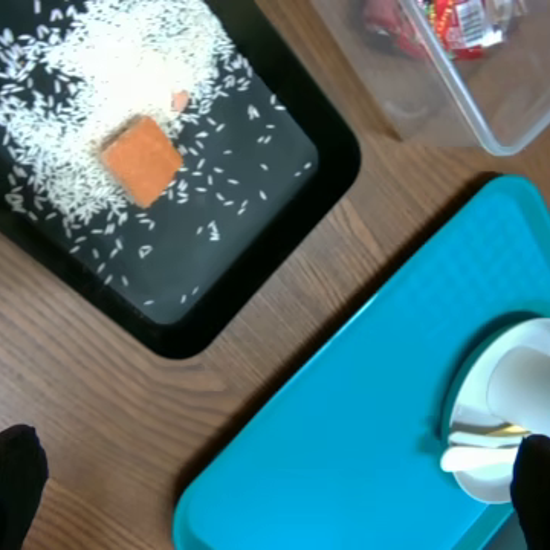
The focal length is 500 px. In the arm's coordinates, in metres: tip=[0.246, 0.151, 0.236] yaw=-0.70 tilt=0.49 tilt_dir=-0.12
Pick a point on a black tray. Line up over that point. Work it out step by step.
Black tray: at (202, 269)
Spot straight below the gripper: (121, 260)
Offset right in the picture ≈ 0.052 m
Offset up in the picture ≈ -0.009 m
Picture right, in the arm's axes = (cos(yaw), sin(yaw)) = (cos(-0.70), sin(-0.70)) = (0.765, -0.644)
Picture up, in the arm's axes = (-sin(yaw), cos(yaw)) = (0.644, 0.765)
Move = offset right · picture right + offset up · picture up = 0.052 · (0.765, -0.644) + (-0.009) · (0.644, 0.765) = (0.034, -0.040) m
Goal = tip + move = (0.246, 0.151) + (0.034, -0.040) = (0.280, 0.111) m
Length of the move = √(0.034² + (-0.040)²) = 0.052 m
Lined up to begin with (within 0.02 m)? 0.052 ≥ 0.02, so no
